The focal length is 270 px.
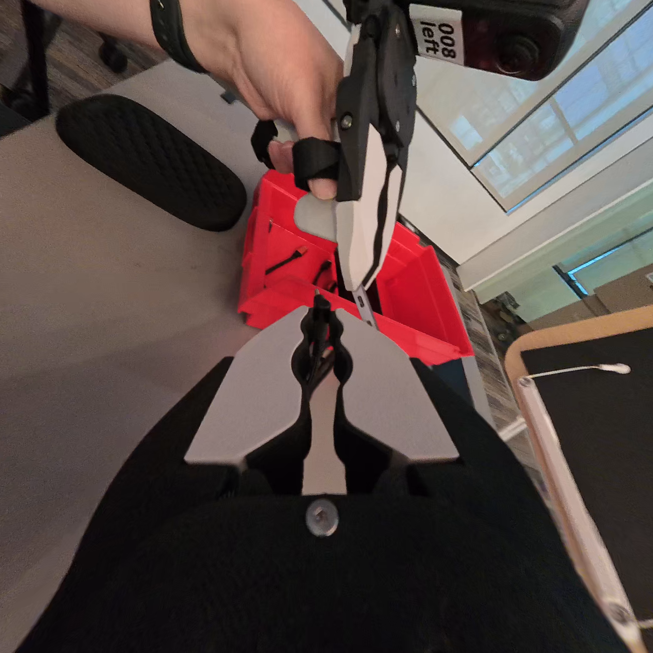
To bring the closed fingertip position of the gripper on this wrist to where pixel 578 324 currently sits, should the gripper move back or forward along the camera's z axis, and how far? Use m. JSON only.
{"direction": "forward", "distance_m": 0.196}

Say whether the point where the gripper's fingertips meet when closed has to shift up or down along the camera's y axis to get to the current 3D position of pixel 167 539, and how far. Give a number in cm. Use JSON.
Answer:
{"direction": "down", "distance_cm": 4.3}

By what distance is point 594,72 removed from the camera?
2108 millimetres

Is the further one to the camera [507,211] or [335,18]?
[507,211]

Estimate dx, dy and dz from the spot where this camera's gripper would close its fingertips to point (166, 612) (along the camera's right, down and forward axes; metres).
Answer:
(-0.022, 0.048, -0.106)

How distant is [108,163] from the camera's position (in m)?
0.27

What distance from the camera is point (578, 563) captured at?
0.784ft

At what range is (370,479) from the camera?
0.241ft

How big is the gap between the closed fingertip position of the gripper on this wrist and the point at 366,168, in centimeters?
8.4

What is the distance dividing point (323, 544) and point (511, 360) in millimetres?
398

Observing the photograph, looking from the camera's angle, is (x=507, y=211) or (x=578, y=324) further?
(x=507, y=211)

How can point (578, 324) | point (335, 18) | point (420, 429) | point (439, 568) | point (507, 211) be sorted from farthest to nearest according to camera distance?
1. point (507, 211)
2. point (335, 18)
3. point (578, 324)
4. point (420, 429)
5. point (439, 568)

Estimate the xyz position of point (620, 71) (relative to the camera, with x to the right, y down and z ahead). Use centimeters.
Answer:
(225.5, -195.0, 209.9)

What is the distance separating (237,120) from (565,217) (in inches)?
132.80

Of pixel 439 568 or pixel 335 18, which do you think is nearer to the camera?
pixel 439 568

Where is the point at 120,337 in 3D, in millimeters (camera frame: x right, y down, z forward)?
(-165, 9, 219)

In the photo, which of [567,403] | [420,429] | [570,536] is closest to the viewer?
[420,429]

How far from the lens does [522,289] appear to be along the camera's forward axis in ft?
12.37

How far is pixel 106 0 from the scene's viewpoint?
0.18 metres

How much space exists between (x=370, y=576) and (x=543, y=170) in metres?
3.69

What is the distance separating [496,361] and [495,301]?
4.099 ft

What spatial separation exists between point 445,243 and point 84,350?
359.0cm

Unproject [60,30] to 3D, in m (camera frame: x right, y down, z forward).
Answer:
(-1.257, -1.397, 1.294)

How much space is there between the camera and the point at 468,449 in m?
0.07

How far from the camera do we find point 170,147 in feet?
1.07

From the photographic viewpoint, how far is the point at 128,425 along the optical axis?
196mm

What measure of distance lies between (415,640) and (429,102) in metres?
3.09
